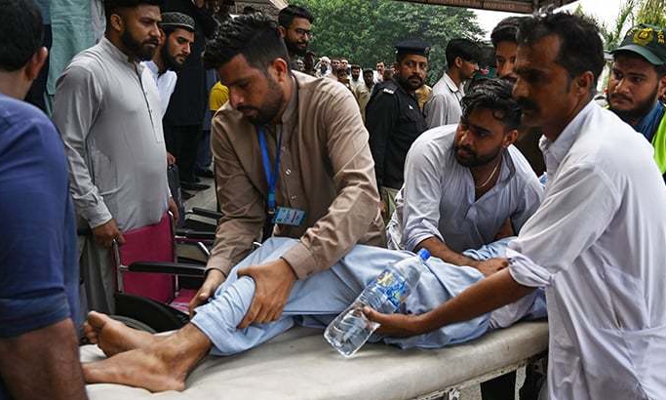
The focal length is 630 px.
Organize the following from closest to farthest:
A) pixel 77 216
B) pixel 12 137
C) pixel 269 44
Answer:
pixel 12 137 < pixel 269 44 < pixel 77 216

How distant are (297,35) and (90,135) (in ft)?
8.16

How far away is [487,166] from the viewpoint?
8.75ft

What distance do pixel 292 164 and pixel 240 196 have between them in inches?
11.2

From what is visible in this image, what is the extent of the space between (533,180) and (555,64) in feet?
3.23

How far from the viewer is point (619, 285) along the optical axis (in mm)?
1823

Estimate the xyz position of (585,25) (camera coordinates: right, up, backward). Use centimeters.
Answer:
(75, 52, -185)

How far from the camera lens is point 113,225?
2997 mm

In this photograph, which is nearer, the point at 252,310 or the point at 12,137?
the point at 12,137

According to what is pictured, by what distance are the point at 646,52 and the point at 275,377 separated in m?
1.96

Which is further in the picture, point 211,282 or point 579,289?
point 211,282

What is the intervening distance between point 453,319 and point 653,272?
607mm

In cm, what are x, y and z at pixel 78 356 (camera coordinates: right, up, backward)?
(-50, -31, -123)

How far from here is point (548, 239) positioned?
1755mm

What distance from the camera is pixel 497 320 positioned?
2.28m

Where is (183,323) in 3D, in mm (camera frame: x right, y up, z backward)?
(-579, -479, -2441)

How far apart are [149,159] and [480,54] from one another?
312 centimetres

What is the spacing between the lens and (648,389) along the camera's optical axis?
6.01 feet

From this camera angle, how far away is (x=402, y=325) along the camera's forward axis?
2.01 metres

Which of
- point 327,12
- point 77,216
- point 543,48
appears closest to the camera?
point 543,48

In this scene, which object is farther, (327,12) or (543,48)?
(327,12)

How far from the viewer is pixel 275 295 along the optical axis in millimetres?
2003

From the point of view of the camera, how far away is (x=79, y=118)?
9.66 feet
